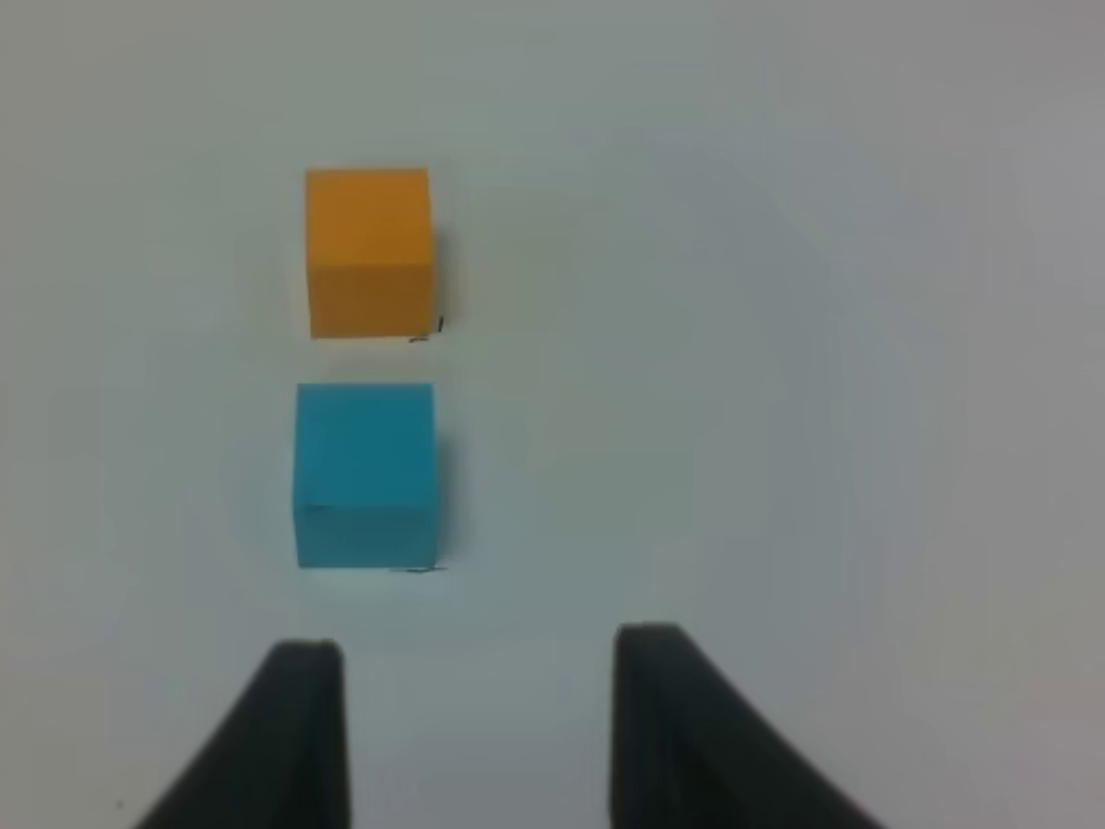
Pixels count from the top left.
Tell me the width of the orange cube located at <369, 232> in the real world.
Approximately 0.040 metres.
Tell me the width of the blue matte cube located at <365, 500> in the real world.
Approximately 0.040 metres.
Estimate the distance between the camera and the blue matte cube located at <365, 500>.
Roughly 0.361 metres.
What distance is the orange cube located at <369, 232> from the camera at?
Its depth is about 0.415 metres.
